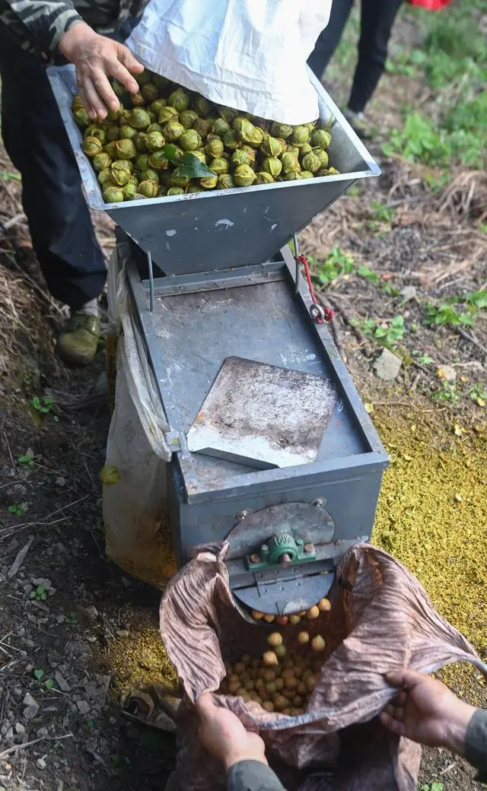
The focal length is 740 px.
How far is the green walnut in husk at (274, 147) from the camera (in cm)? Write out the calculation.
Opposite edges: (261, 144), (282, 152)
True span ≈ 7.7 cm
Span in pixels = √((282 − 261)² + (152 − 144)²) = 22 px
Distance = focal length × true span / span in pixels = 740 × 7.7 / 22 = 259.0 cm
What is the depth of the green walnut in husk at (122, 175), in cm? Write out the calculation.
Opposite edges: (121, 160), (121, 187)
True span ≈ 8.8 cm
Span in pixels = 187 − 160 = 27 px
Distance = focal length × true span / span in pixels = 740 × 8.8 / 27 = 241.2 cm
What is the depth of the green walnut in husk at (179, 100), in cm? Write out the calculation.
Opposite edges: (170, 93), (188, 107)
True span ≈ 7.9 cm
Span in pixels = √((188 − 170)² + (107 − 93)²) = 23 px
Distance = focal length × true span / span in pixels = 740 × 7.9 / 23 = 254.2 cm
